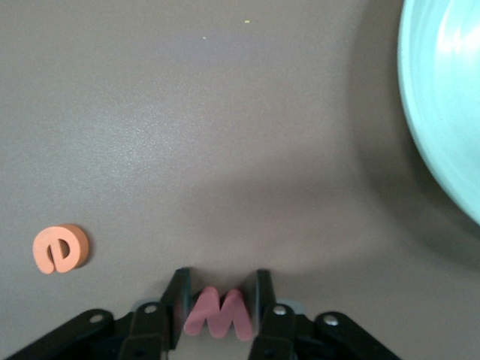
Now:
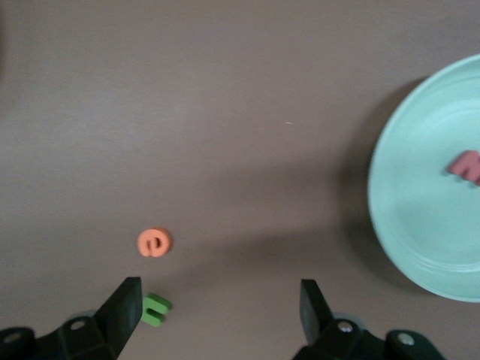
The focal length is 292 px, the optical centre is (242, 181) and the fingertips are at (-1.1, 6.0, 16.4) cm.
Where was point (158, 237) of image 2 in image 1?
[65, 240]
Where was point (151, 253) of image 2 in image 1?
[55, 267]
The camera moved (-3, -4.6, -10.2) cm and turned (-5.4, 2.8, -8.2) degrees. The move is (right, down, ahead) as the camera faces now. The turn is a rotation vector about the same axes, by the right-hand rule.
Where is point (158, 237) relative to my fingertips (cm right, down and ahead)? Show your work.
Match in image 1: (65, 240)
Lens distortion: small
Without the rotation = (65, 240) rotated by (5.4, -2.8, 8.2) degrees = (42, 186)
Disparity in x = 42 - 158 = -116 px
Pixels from centre = 42 - 242 = -200 px
Depth = (focal length × move right - pixels from centre × move ahead) / disparity = (292 × (-3) - (-200) × (-10.2)) / (-116) = (-876 - 2040) / (-116) = -2916 / (-116) = 25.1 cm
Right of the camera = (x - centre x) × depth / focal length = (158 - 242) × 25.1 / 292 = -7.2 cm
Down from the camera = (y - centre y) × depth / focal length = (237 - 181) × 25.1 / 292 = 4.8 cm
From the fingertips = (right, down, depth) - fingertips = (-7.2, 4.8, 25.1) - (-1.1, 6.0, 16.4) = (-6.1, -1.2, 8.7) cm
Would the fingertips close on that exact spot? no
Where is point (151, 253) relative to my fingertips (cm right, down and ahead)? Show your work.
Match in image 1: (55, 267)
Lens distortion: small
Without the rotation = (55, 267) rotated by (5.4, -2.8, 8.2) degrees = (29, 212)
Disparity in x = 29 - 151 = -122 px
Pixels from centre = 29 - 242 = -213 px
Depth = (focal length × move right - pixels from centre × move ahead) / disparity = (292 × (-3) - (-213) × (-10.2)) / (-122) = (-876 - 2172.6) / (-122) = -3048.6 / (-122) = 25.0 cm
Right of the camera = (x - centre x) × depth / focal length = (151 - 242) × 25.0 / 292 = -7.8 cm
Down from the camera = (y - centre y) × depth / focal length = (253 - 181) × 25.0 / 292 = 6.2 cm
From the fingertips = (right, down, depth) - fingertips = (-7.8, 6.2, 25.0) - (-1.1, 6.0, 16.4) = (-6.7, 0.2, 8.6) cm
Would the fingertips close on that exact spot? no
